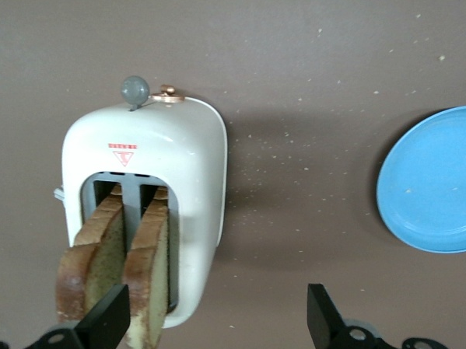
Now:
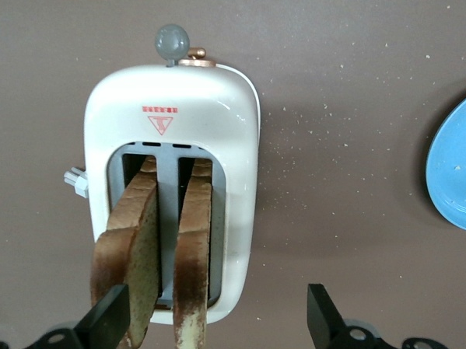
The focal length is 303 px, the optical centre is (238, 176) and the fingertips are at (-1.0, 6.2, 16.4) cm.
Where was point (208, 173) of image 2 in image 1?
[167, 197]
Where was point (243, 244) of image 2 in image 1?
[198, 258]
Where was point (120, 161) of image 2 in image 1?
[91, 186]
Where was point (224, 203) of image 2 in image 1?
[178, 223]
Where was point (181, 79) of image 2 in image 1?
[140, 122]
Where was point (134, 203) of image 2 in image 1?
[98, 223]
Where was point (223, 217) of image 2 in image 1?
[178, 235]
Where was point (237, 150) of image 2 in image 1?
[188, 179]
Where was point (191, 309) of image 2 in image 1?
[136, 312]
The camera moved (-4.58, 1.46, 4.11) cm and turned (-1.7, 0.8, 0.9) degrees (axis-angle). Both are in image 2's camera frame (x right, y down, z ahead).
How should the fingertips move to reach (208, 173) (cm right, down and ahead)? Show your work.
In image 1: (167, 197)
Lens distortion: small
Without the rotation = (167, 197) rotated by (1.7, -0.8, -0.9) degrees = (163, 189)
Parallax in x = 163 - 208 = -45 px
Pixels from centre = 163 - 238 = -75 px
Depth = (focal length * move right - pixels from centre * move ahead) / parallax = (303 * (-4.58) - (-75) * 4.11) / (-45) = (-1387.74 - (-308.25)) / (-45) = -1079.49 / (-45) = 24.0 cm
Right of the camera = (x - centre x) * depth / focal length = (208 - 238) * 24.0 / 303 = -2.4 cm
Down from the camera = (y - centre y) * depth / focal length = (173 - 176) * 24.0 / 303 = -0.2 cm
From the fingertips = (right, down, depth) - fingertips = (-2.4, -0.2, 24.0) - (-1.0, 6.2, 16.4) = (-1.4, -6.4, 7.6) cm
Is that point where the fingertips would close? no
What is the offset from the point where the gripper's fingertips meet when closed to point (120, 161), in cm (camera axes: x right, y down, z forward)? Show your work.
In image 1: (91, 186)
Lens distortion: small
Without the rotation = (91, 186) rotated by (1.7, -0.8, -0.9) degrees = (86, 179)
Parallax in x = 86 - 120 = -34 px
Pixels from centre = 86 - 238 = -152 px
Depth = (focal length * move right - pixels from centre * move ahead) / parallax = (303 * (-4.58) - (-152) * 4.11) / (-34) = (-1387.74 - (-624.72)) / (-34) = -763.02 / (-34) = 22.4 cm
Right of the camera = (x - centre x) * depth / focal length = (120 - 238) * 22.4 / 303 = -8.7 cm
Down from the camera = (y - centre y) * depth / focal length = (161 - 176) * 22.4 / 303 = -1.1 cm
From the fingertips = (right, down, depth) - fingertips = (-8.7, -1.1, 22.4) - (-1.0, 6.2, 16.4) = (-7.7, -7.3, 6.0) cm
Is that point where the fingertips would close? no
